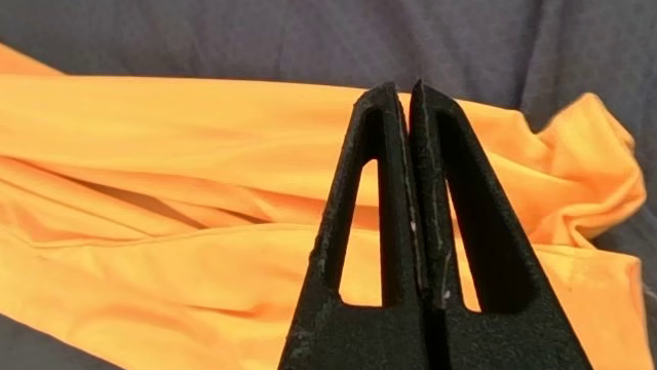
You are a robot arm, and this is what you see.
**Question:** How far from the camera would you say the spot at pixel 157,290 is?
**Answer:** About 0.342 m from the camera.

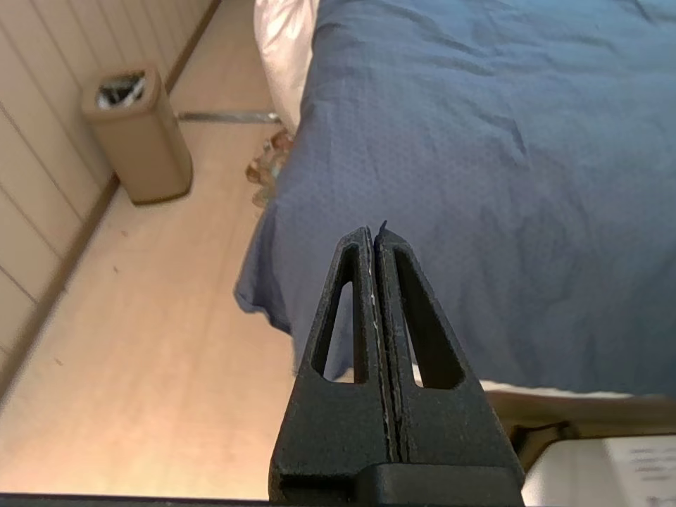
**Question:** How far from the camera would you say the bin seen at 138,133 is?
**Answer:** About 1.185 m from the camera.

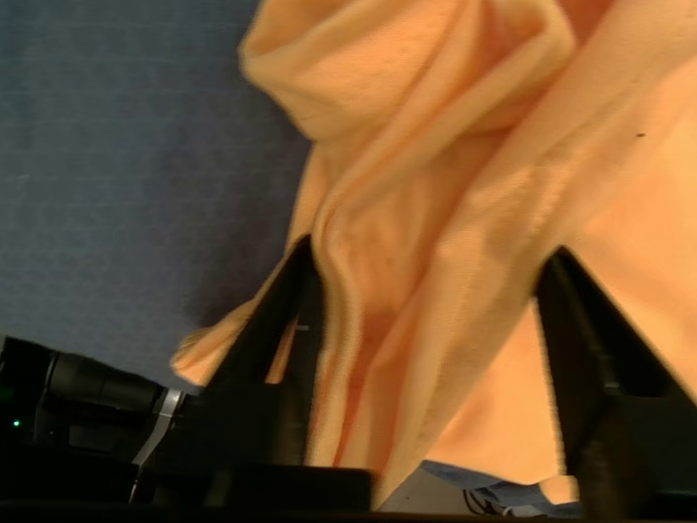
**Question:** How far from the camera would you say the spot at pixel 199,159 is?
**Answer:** About 0.124 m from the camera.

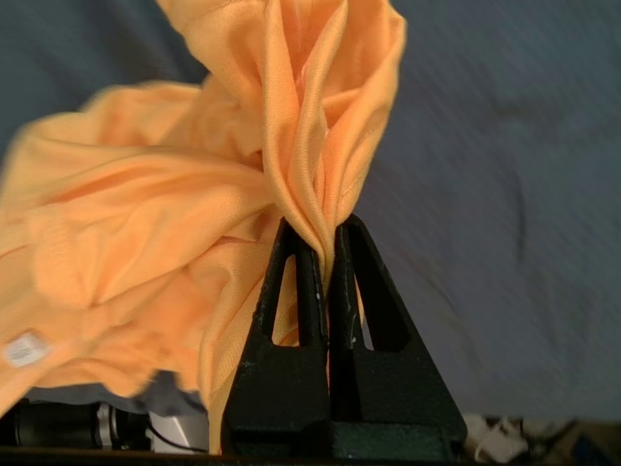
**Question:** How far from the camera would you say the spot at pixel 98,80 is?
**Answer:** About 0.236 m from the camera.

